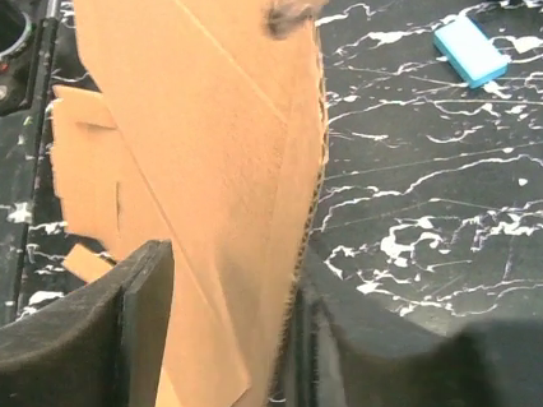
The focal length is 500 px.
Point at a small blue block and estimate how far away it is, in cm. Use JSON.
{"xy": [478, 61], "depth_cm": 38.6}
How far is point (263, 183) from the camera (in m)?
0.131
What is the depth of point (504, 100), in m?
0.383
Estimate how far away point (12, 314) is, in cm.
8.9
